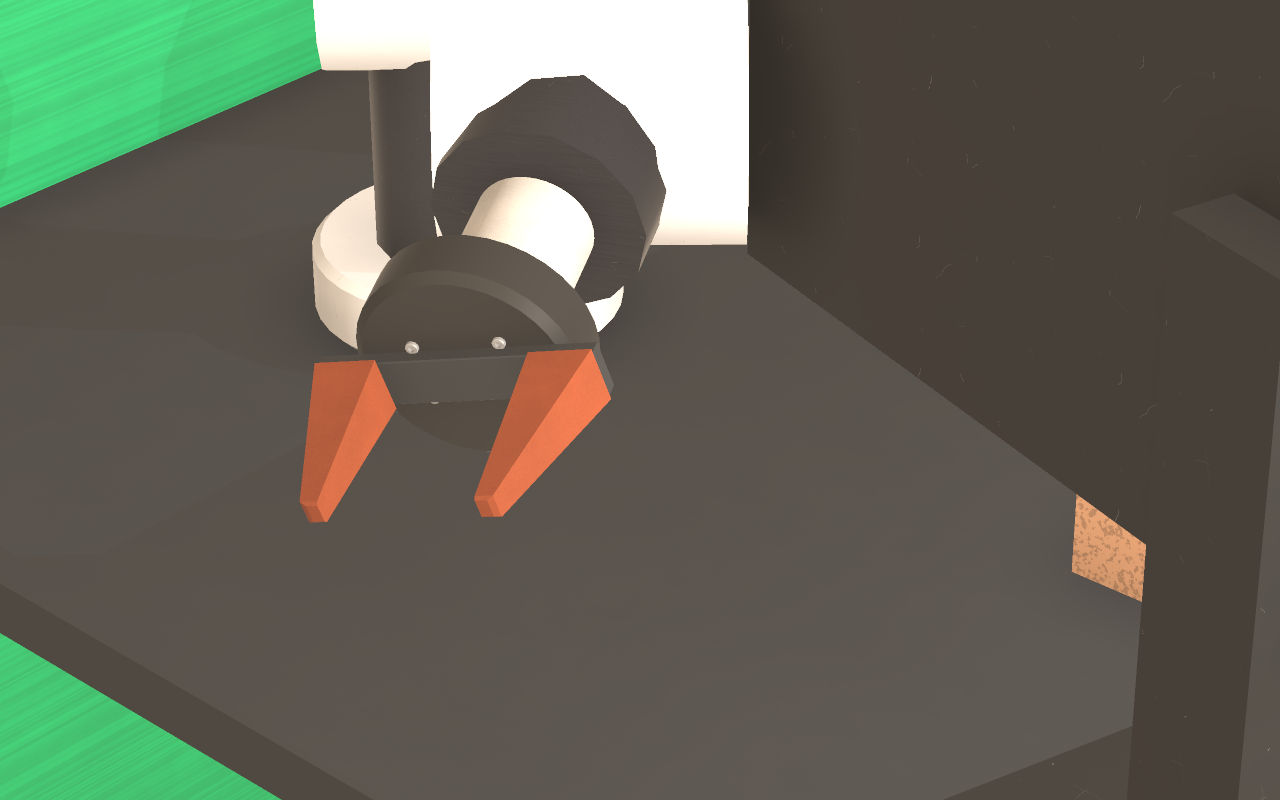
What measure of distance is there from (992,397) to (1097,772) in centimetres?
14.8

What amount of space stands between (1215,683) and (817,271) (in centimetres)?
27.4

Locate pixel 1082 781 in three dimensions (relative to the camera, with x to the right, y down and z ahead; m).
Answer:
(0.162, 0.140, 1.310)

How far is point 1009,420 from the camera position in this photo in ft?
4.186

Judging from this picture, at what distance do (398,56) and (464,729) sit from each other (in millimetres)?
332

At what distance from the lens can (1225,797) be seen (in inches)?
46.26

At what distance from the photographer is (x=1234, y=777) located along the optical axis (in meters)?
1.167

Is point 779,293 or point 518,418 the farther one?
point 779,293

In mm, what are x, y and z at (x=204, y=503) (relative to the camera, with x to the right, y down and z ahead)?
(-182, 43, 1500)

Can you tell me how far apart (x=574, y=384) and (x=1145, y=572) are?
203mm

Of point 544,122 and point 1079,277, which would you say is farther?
point 544,122

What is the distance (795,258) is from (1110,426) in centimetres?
19.5

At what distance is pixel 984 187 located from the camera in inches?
49.18

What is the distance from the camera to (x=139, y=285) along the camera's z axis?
1.666m

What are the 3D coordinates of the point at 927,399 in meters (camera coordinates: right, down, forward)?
(0.126, 0.000, 1.570)

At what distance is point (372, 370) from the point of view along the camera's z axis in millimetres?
1259

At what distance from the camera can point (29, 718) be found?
187.3 cm

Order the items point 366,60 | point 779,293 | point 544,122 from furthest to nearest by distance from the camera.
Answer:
point 779,293
point 366,60
point 544,122

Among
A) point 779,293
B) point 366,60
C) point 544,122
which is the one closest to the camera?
point 544,122

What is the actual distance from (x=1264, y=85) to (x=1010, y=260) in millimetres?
168

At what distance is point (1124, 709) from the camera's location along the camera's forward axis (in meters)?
1.366

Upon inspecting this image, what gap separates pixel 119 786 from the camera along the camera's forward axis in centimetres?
194.4

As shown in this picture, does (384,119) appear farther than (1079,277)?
Yes
